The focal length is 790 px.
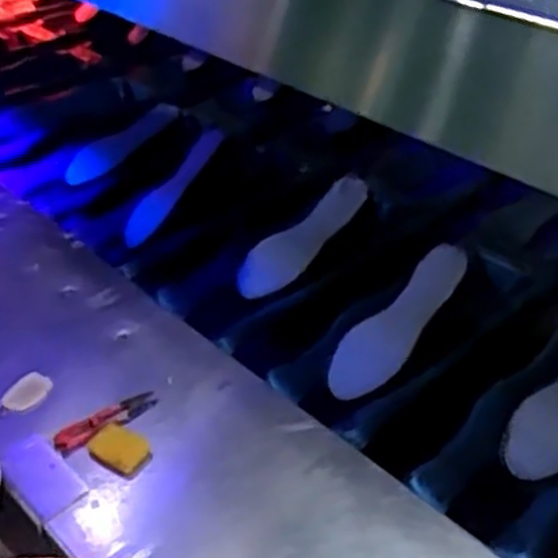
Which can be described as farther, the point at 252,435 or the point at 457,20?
the point at 252,435

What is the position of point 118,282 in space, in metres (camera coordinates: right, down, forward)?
(-0.190, 0.004, 0.950)

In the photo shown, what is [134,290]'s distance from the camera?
0.931 m

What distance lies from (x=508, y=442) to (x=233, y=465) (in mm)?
268

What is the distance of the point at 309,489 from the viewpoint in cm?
70.1

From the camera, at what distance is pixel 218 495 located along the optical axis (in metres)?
0.705

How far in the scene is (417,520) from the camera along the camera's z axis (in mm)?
669

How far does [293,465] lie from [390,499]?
9.3cm

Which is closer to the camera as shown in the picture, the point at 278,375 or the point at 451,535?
the point at 451,535

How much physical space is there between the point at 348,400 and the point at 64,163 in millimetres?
624

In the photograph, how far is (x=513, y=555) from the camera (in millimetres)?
684

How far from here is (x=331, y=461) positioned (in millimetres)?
716

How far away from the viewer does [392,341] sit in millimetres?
873

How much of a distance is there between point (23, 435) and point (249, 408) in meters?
0.211

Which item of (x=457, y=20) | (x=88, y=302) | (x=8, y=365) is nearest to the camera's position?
(x=457, y=20)

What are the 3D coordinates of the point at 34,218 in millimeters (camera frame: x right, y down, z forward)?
(-321, -80, 1049)

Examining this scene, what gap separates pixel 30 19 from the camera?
179.7cm

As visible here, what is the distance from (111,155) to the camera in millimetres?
1228

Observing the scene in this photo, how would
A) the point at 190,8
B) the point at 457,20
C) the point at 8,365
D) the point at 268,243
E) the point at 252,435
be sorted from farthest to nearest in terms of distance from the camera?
the point at 268,243 → the point at 8,365 → the point at 252,435 → the point at 190,8 → the point at 457,20

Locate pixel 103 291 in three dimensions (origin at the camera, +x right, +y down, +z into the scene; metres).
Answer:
(-0.202, 0.014, 0.926)

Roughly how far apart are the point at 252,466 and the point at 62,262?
0.405 meters

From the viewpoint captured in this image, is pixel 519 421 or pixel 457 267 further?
pixel 457 267

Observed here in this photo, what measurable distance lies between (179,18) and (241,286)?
1.379 feet
